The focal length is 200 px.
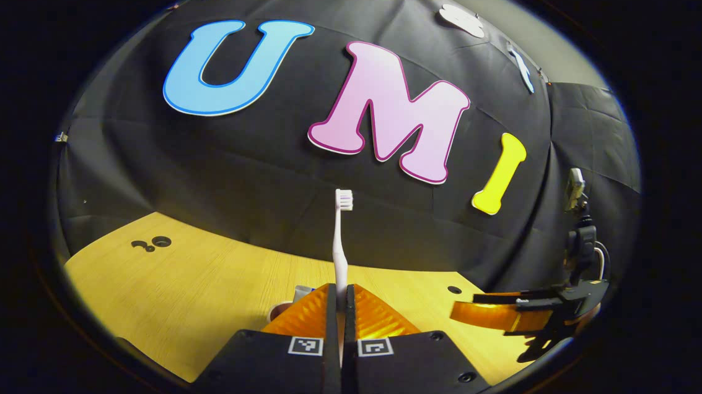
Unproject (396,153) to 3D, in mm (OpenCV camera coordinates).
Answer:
(99, -106, 411)

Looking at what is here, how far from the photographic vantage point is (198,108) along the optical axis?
270 mm

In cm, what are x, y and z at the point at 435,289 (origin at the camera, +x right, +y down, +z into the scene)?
(24.3, 29.7, 47.4)

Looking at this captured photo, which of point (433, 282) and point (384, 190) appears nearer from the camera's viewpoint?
point (384, 190)

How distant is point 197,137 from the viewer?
30.2 centimetres

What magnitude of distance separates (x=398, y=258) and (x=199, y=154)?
0.585m

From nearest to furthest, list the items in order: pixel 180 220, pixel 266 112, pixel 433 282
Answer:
1. pixel 266 112
2. pixel 180 220
3. pixel 433 282

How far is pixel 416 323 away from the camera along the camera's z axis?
1.028 feet

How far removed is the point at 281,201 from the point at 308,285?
0.702ft

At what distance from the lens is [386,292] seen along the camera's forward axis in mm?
418

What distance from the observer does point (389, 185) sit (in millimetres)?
438

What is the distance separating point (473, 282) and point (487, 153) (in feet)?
2.113

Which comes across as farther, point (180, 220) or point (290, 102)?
point (180, 220)

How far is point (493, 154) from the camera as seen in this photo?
1.539 feet

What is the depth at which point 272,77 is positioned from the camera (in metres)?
0.292

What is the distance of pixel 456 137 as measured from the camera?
16.74 inches

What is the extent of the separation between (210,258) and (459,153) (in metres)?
0.646

